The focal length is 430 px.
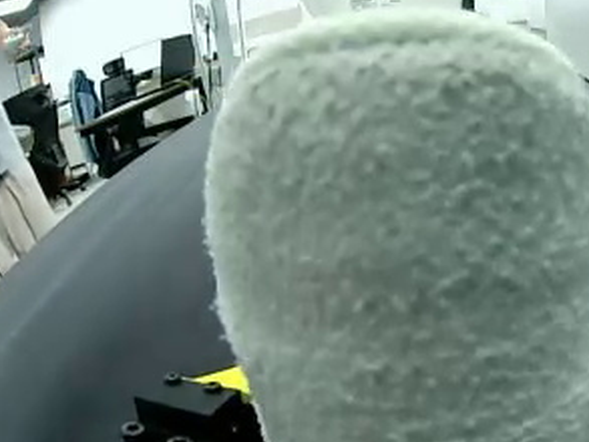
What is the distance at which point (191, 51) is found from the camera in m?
2.225

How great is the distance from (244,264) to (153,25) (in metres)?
5.559

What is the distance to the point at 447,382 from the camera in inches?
1.91

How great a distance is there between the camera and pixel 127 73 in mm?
4482

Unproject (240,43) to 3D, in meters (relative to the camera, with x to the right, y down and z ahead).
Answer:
(-0.331, -0.875, 2.025)

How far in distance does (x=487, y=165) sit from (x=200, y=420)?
6.9 cm

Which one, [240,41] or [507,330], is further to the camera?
[240,41]

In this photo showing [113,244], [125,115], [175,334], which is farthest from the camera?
[125,115]

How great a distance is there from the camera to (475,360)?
4.7 cm

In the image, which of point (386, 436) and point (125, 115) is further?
point (125, 115)

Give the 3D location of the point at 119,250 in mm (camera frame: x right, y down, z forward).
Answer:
(-147, 23, 326)

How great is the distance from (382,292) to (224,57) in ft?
7.093

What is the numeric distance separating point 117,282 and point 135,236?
0.233 feet

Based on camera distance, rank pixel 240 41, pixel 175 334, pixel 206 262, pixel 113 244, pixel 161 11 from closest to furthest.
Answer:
1. pixel 175 334
2. pixel 206 262
3. pixel 113 244
4. pixel 240 41
5. pixel 161 11

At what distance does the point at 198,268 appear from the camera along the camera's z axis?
0.861 ft

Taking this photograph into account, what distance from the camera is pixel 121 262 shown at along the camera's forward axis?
304 millimetres

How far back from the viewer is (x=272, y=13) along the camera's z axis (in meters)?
4.179

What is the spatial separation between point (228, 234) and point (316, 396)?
0.026 m

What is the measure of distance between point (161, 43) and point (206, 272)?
2.139 metres

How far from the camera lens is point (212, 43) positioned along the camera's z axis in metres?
2.006

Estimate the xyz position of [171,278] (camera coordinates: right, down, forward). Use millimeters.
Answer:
(-80, 35, 261)

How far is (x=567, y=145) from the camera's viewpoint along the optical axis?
42 millimetres

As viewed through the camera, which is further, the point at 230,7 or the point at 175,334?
the point at 230,7
